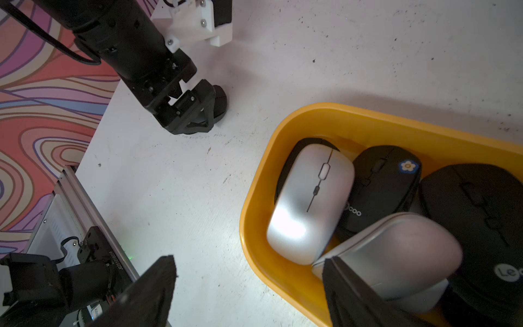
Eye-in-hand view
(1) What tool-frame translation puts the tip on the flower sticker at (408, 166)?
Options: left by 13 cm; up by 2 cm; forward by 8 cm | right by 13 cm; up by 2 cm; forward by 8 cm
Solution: right by 13 cm; up by 2 cm; forward by 8 cm
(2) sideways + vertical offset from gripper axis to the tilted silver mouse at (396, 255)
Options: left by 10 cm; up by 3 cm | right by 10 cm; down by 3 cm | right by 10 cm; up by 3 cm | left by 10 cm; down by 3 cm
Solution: right by 10 cm; down by 3 cm
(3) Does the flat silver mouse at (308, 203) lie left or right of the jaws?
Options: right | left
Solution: right
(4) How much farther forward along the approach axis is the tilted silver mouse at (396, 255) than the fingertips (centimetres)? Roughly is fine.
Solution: 3 cm
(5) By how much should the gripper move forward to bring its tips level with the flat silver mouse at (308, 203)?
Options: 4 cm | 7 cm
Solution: 7 cm
